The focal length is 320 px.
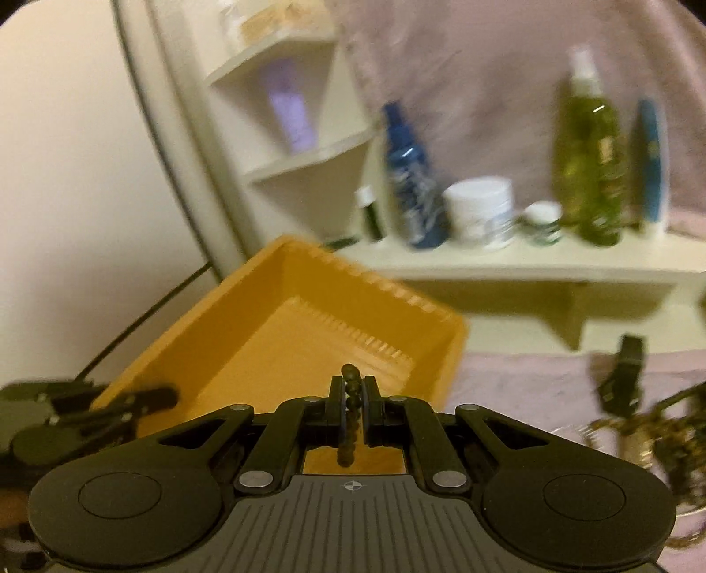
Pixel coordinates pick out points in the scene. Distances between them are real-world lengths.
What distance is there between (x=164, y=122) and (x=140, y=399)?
462 mm

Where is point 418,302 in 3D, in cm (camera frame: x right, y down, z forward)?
(6.2, 0.0, 29.8)

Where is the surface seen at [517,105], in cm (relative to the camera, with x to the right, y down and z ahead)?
(15.2, -18.0, 23.5)

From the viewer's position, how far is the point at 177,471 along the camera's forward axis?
53 millimetres

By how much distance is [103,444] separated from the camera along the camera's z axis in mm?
137

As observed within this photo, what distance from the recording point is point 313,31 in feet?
0.812

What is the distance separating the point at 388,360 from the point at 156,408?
216 millimetres

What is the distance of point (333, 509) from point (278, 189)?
1.290 ft

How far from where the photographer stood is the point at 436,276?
304mm

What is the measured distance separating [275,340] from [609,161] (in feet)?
1.118

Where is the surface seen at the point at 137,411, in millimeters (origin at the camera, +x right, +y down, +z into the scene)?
(-150, 76, 189)

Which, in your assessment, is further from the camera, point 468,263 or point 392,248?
point 392,248

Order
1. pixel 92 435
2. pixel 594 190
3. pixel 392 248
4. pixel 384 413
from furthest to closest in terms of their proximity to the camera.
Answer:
pixel 392 248 → pixel 594 190 → pixel 92 435 → pixel 384 413

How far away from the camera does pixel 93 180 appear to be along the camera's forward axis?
376 mm

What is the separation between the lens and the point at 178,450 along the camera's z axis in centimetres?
6.1

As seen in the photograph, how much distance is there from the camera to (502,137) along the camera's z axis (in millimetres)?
261

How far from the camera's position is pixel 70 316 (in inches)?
14.70

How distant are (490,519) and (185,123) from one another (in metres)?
0.586

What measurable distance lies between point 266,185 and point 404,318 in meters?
0.227

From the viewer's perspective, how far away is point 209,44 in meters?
0.268

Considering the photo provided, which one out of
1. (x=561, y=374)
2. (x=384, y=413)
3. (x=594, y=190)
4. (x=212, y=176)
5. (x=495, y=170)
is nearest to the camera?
(x=384, y=413)

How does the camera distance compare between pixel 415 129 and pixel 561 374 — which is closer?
pixel 561 374

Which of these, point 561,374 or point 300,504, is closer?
point 300,504
